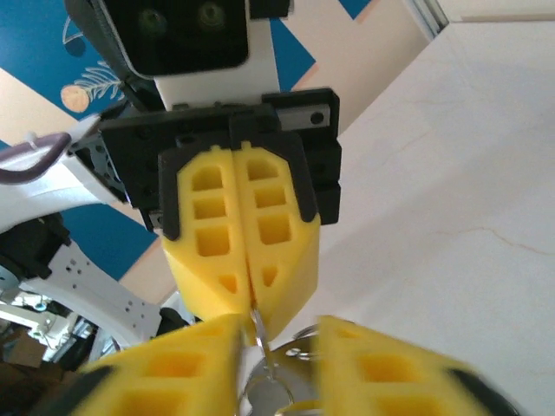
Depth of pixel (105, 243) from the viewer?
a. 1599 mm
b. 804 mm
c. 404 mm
b.
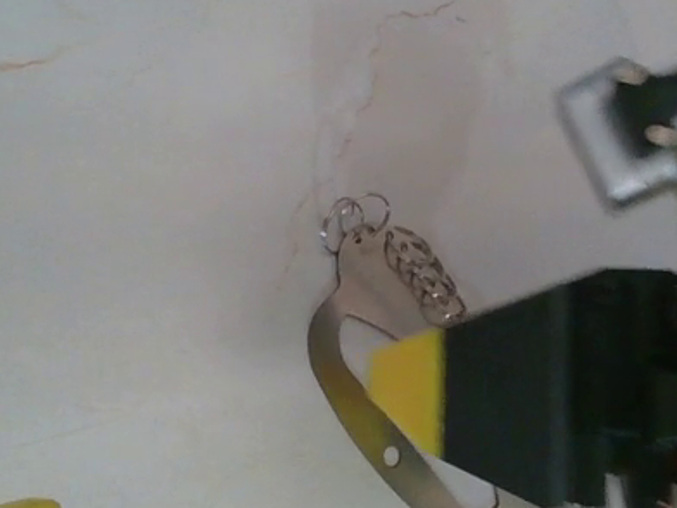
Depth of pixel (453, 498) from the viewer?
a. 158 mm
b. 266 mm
b.
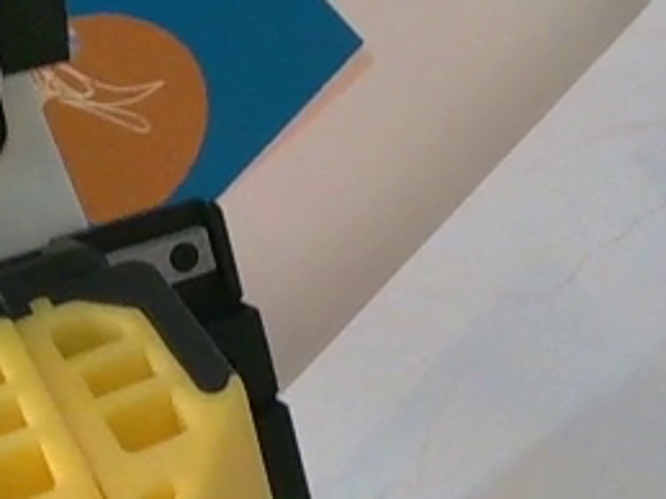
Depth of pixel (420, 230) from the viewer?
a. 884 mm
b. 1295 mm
a.
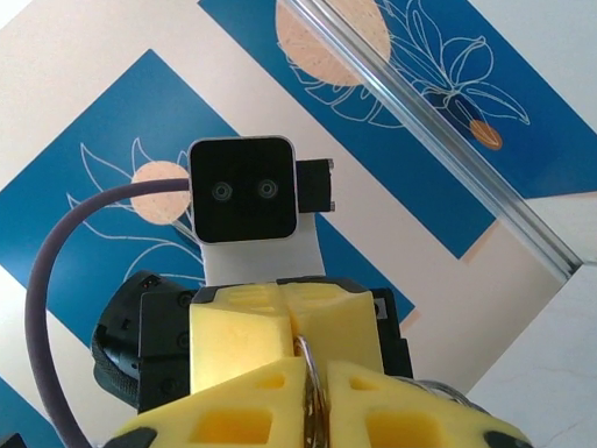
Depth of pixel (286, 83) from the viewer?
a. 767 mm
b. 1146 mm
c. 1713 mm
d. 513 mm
a.
